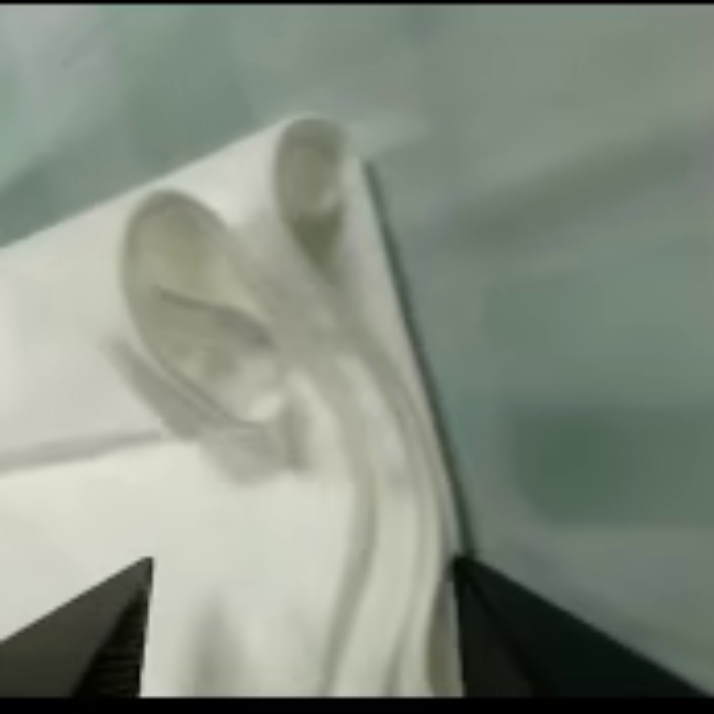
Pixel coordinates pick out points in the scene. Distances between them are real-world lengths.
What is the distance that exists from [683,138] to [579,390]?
0.120 feet

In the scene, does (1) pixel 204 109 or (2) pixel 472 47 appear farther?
(1) pixel 204 109

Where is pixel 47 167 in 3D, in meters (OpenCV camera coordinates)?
(-0.071, -0.043, 0.215)

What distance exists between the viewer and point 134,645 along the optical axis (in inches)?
6.80

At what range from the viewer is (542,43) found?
132 millimetres

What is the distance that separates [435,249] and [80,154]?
98 millimetres

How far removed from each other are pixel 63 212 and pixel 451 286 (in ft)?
0.360

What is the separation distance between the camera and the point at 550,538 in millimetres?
149

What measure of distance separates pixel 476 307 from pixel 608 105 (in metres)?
0.033

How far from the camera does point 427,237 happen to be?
14.7cm

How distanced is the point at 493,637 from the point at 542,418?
0.040 m

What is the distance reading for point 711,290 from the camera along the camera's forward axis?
0.126m

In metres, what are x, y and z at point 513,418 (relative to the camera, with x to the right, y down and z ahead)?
(0.024, 0.009, 0.144)

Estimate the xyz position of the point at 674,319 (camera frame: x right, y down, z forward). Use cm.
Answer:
(4.2, -0.5, 13.0)

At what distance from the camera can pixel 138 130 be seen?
0.192m

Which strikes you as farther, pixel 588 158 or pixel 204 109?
pixel 204 109

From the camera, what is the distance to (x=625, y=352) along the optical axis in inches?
5.32

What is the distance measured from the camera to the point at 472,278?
143mm

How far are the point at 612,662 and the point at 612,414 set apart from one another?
0.037m

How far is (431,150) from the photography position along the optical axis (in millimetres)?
144
